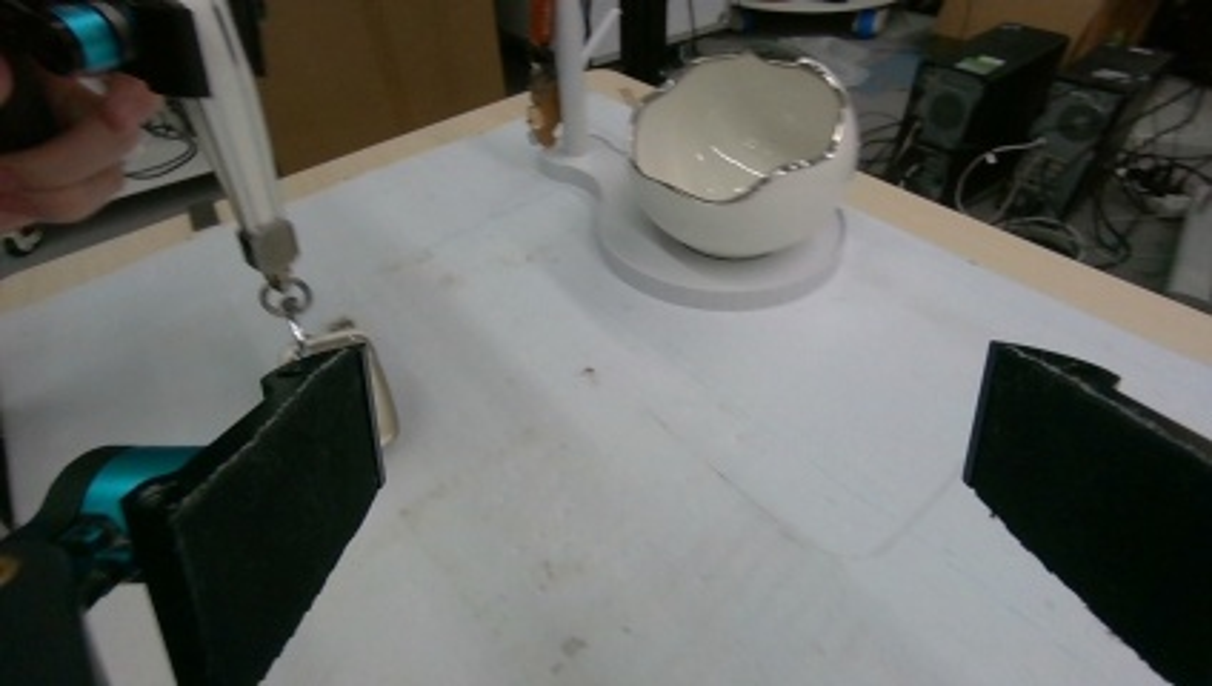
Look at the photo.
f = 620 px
1. What's the z-distance of the white bowl from the camera? Reply in plain English.
I'd estimate 414 mm.
2. Could you tell me the width of the white bowl? Reply in plain English.
Roughly 129 mm.
